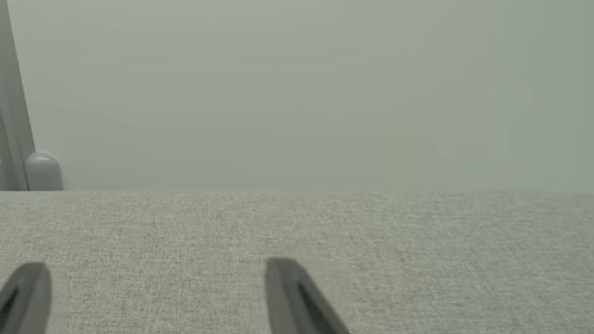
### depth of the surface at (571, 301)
Depth: 293 mm.

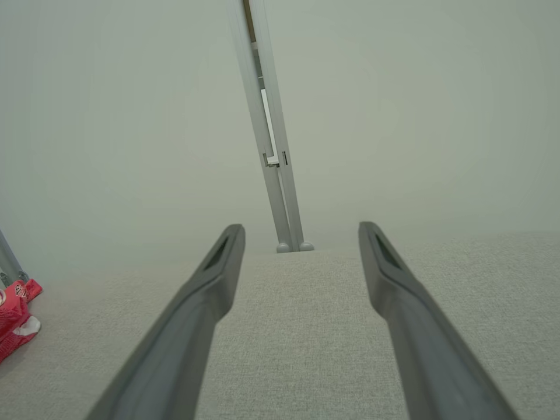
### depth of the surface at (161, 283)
Depth: 495 mm.

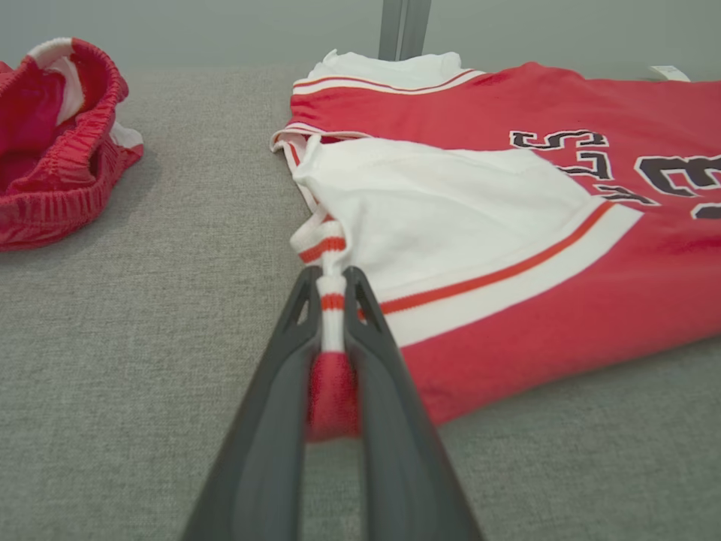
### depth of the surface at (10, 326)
Depth: 142 mm.

